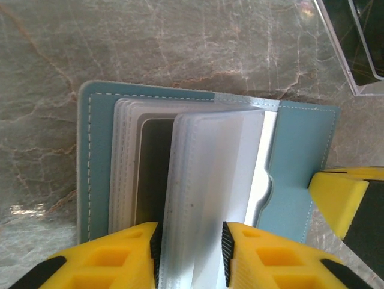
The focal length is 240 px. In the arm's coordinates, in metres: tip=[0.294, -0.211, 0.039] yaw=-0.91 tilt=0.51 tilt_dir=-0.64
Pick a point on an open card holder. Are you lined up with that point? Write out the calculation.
Open card holder: pixel (300, 150)
Spot straight below the gripper: (192, 232)
Gap right in the image ~ 0.085 m
Gap up in the image ~ 0.013 m
Image right, in the arm's axes = (cos(yaw), sin(yaw)) = (cos(-0.91), sin(-0.91)) = (0.614, -0.790)
Image up, in the arm's axes = (-sin(yaw), cos(yaw)) = (0.790, 0.614)
Move = gap right * image right + gap up * image up = 0.085 * (0.614, -0.790) + 0.013 * (0.790, 0.614) = (0.062, -0.059) m
New position = tip + move = (0.294, -0.211) + (0.062, -0.059) = (0.356, -0.270) m
Length of the move = sqrt(0.062**2 + (-0.059)**2) = 0.086 m
Lined up (within 0.02 m)? 0.086 >= 0.02, so no
